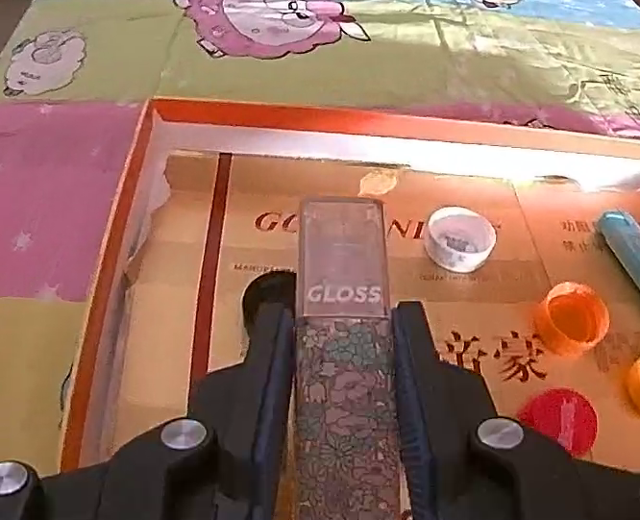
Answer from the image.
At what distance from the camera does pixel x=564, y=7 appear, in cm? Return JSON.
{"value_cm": 45.1}
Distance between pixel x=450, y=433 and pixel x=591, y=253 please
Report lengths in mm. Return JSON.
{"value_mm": 216}
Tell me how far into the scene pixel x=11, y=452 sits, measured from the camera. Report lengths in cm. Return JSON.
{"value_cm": 18.5}
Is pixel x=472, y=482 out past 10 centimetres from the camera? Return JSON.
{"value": false}
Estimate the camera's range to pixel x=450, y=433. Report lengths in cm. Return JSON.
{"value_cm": 8.6}
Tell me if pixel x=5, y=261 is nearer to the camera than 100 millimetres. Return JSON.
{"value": false}
